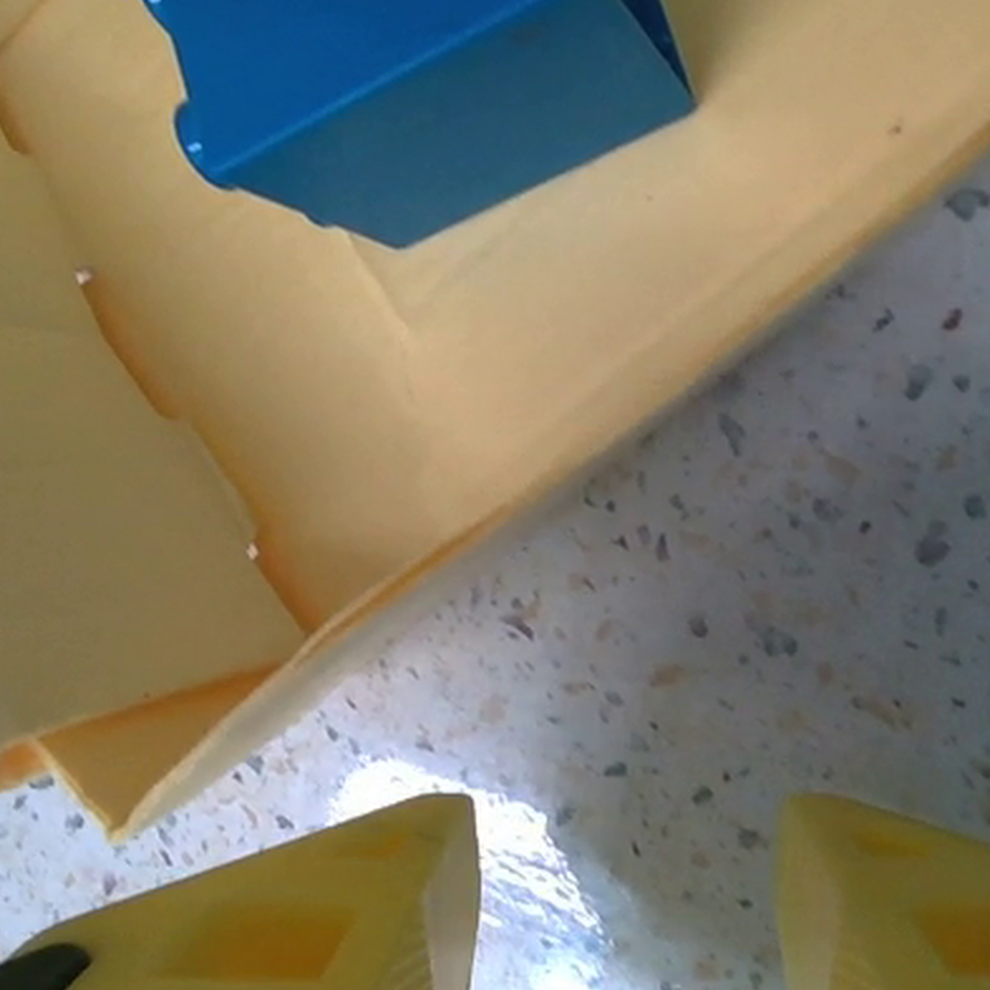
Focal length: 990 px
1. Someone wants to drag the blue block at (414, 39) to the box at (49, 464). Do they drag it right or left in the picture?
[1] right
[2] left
2
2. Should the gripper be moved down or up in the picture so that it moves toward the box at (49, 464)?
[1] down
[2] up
2
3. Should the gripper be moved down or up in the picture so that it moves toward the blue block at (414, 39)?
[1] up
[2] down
1
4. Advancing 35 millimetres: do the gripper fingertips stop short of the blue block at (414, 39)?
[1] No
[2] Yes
1
